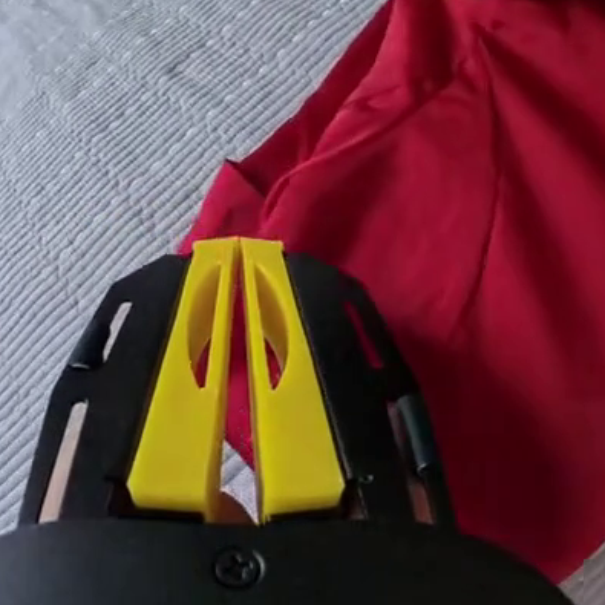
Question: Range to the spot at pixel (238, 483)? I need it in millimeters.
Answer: 237

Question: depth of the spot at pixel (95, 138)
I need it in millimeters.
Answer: 355

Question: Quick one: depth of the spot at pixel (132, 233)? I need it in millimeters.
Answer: 311

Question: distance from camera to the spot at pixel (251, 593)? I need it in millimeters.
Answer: 50

